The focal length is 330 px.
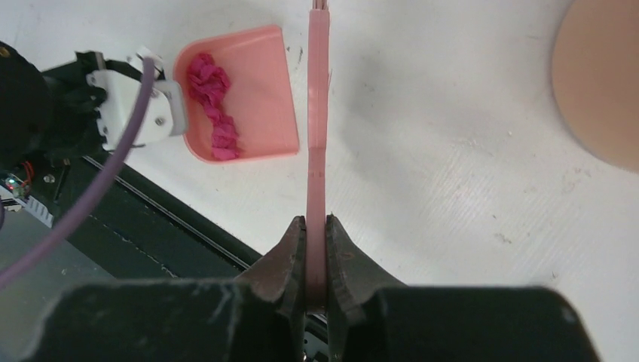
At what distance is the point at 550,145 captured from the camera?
0.311m

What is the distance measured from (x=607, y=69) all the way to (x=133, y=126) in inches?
15.49

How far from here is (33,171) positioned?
1.603 ft

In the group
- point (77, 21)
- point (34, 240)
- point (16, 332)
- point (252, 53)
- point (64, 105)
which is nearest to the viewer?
point (64, 105)

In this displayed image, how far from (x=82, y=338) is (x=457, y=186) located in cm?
34.9

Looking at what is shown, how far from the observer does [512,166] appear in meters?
0.322

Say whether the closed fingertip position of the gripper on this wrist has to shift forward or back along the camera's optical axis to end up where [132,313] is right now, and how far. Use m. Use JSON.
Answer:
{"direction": "back", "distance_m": 0.118}

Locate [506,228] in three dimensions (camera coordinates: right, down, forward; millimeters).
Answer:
(190, 45, 330)

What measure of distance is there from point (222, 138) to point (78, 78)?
0.153 m

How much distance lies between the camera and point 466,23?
31.7 cm

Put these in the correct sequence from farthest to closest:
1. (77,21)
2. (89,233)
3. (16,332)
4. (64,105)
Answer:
(16,332) > (89,233) > (77,21) > (64,105)

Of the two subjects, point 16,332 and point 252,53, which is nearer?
point 252,53

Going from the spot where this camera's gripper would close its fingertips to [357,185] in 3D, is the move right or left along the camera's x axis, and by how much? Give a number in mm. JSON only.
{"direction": "right", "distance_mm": 43}

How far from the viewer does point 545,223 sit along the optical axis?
1.050ft

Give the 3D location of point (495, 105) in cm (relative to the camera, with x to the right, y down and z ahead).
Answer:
(17.3, -7.7, 31.9)

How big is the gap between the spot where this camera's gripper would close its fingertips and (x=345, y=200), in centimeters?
22.3

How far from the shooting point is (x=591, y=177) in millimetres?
305

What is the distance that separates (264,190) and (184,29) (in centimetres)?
22.1

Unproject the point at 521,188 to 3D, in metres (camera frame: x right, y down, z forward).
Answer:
(0.201, 0.004, 0.322)

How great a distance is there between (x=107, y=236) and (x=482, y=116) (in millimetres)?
514

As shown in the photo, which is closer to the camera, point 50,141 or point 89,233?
point 50,141

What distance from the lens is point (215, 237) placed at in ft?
1.414

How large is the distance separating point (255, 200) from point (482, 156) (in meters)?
0.258

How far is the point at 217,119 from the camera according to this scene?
1.259 ft

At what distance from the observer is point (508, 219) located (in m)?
0.328

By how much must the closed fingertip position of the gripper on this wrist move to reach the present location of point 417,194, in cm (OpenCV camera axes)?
(10.6, -0.7, 19.9)

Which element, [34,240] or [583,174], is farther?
[34,240]
